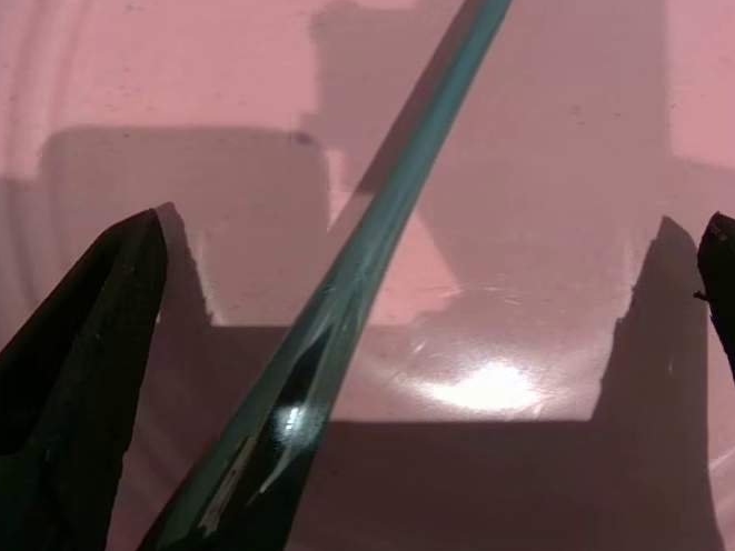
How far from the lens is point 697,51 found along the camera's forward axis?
14.7 cm

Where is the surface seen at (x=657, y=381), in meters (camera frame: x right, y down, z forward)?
(0.056, 0.021, 0.142)

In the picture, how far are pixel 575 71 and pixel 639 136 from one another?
0.018m

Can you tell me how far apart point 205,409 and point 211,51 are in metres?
0.069

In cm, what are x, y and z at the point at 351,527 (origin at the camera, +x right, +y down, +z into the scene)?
(-0.3, 4.7, 13.7)

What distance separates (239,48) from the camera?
14.2 centimetres

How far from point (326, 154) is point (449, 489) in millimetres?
69

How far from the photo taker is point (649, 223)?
0.144 metres

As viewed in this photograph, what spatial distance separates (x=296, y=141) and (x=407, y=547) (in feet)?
0.264

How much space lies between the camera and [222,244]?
14.0 centimetres

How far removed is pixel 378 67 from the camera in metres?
0.144

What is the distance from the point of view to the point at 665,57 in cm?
14.6

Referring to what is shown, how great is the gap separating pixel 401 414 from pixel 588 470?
0.038 m

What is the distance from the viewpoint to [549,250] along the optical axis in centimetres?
14.3

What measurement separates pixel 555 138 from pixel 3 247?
0.349 feet

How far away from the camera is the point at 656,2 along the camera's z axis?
147mm

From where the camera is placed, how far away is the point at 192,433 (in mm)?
135

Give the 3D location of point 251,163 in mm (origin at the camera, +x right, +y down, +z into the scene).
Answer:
(-23, -22, 142)
